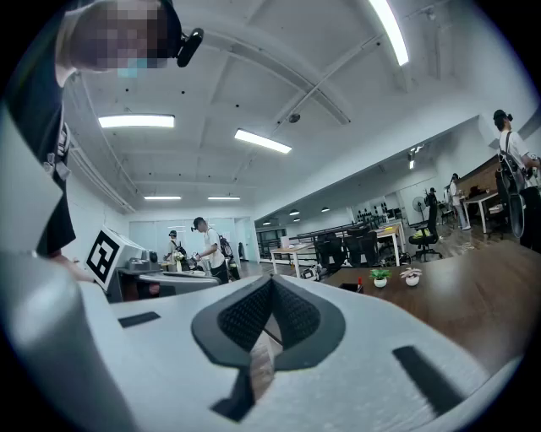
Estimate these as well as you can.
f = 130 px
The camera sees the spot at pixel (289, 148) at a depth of 8.1 ft.
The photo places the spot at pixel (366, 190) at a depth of 13.1 ft.
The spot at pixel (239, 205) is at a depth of 19.7 ft.
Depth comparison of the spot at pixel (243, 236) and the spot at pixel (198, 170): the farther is the spot at pixel (243, 236).
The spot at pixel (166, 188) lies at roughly 14.1 ft from the camera.
